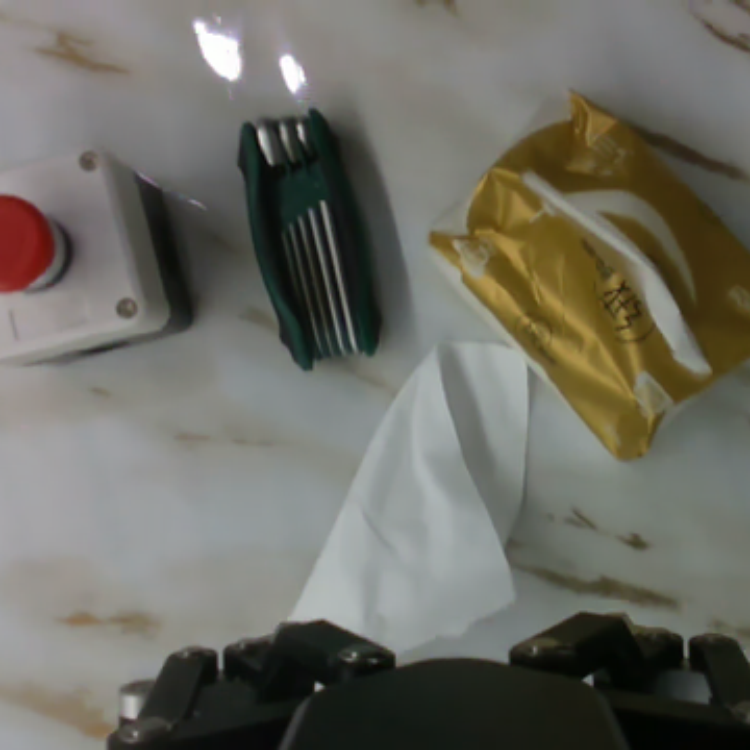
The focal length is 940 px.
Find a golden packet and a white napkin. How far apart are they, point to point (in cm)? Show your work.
Golden packet: pixel (584, 246), depth ≈ 36.7 cm
White napkin: pixel (409, 580), depth ≈ 42.1 cm
Gap across the image ≈ 15.9 cm
Depth gap = 42.1 - 36.7 = 5.4 cm
Distance = √(gap across the image² + depth gap²) = √(15.9² + 5.4²) = 16.8 cm
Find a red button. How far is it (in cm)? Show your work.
Position in the image: (1, 230)
Edge pixels: (4, 196), (4, 292)
Size in pixels = 292 - 196 = 96 px
True size ≈ 3.3 cm
Distance from the camera = focal length × true size / size in pixels = 940 × 3.3 / 96 = 32.3 cm
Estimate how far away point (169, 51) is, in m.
0.425
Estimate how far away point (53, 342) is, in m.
0.356
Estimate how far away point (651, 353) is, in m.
0.366
